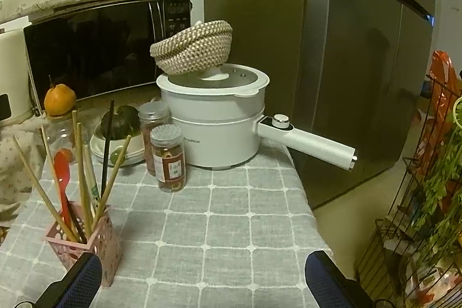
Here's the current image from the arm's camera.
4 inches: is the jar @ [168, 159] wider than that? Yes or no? No
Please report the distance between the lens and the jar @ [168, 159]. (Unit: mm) About 441 millimeters
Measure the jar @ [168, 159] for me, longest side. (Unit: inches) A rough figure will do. About 5 inches
